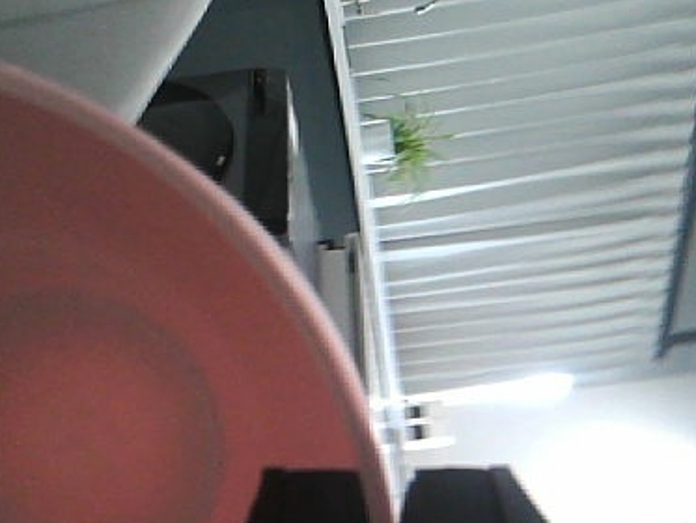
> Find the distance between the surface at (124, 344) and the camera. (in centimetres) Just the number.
15.9
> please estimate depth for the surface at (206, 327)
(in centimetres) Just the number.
15.1
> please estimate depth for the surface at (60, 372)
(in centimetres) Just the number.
16.2
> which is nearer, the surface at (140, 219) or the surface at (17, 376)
surface at (140, 219)
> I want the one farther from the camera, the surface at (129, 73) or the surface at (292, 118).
surface at (292, 118)
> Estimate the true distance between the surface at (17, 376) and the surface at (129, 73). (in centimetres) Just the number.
90.4
